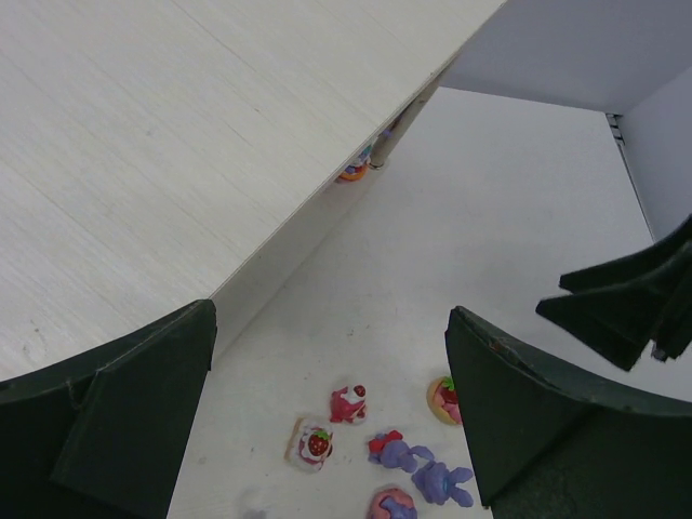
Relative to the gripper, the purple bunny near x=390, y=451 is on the right.
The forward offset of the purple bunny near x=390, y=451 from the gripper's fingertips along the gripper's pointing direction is 56 mm.
